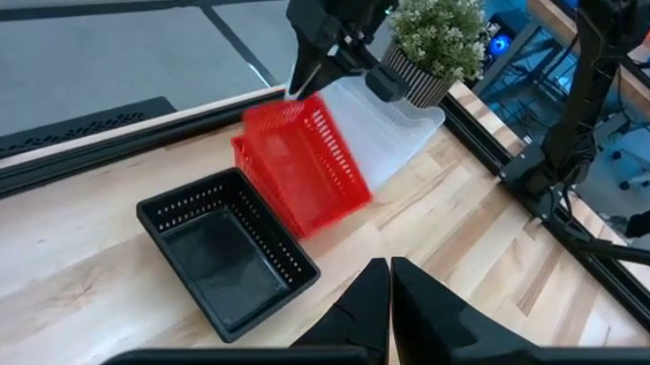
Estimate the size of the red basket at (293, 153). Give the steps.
Real size ≈ 17.9 cm
Edges: (264, 104), (328, 223)
Size in the image = √((328 - 264)² + (223 - 104)²) = 135 px
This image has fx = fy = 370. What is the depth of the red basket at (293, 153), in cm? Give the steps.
Depth = focal length · real size / size in the image = 370 · 17.9 / 135 = 49.1 cm
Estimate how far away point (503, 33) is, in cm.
270.5
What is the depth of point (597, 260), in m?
0.712
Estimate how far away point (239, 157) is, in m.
0.448
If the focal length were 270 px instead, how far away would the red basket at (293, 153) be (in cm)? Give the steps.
Depth = focal length · real size / size in the image = 270 · 17.9 / 135 = 35.8 cm
